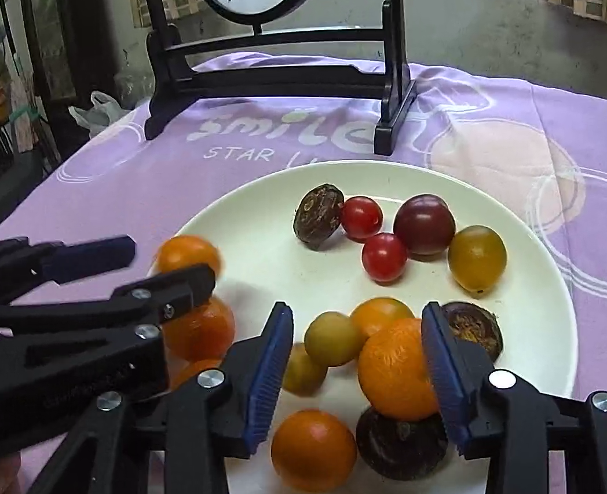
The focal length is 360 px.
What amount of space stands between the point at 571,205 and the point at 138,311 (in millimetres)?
300

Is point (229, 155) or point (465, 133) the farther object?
point (229, 155)

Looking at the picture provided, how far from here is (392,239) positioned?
0.213 metres

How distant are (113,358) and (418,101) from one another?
42.3 centimetres

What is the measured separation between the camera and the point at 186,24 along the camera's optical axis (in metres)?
1.070

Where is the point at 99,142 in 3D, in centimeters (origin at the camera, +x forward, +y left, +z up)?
(46.4, 31.6, 14.8)

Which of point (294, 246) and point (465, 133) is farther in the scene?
point (465, 133)

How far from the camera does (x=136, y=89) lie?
4.227 feet

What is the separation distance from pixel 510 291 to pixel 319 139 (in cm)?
24.5

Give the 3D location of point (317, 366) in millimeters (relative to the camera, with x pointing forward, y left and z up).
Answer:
(169, -6, -59)

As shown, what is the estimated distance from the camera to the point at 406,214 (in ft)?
0.715

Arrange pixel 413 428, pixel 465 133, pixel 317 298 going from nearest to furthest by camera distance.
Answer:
pixel 413 428 → pixel 317 298 → pixel 465 133

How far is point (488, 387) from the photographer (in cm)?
7.0

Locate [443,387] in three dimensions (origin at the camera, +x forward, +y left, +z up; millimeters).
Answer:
(85, -36, -38)

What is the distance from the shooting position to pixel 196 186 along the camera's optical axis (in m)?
0.338

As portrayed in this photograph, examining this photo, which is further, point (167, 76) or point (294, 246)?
point (167, 76)

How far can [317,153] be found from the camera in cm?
33.9

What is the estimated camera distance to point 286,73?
40.1cm

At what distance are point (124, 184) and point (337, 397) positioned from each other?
0.331m

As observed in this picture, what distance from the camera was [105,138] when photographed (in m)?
0.474

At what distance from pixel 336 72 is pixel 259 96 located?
11.4 centimetres

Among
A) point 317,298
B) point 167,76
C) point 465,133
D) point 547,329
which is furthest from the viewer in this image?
point 167,76

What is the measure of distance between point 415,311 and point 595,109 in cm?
37.5
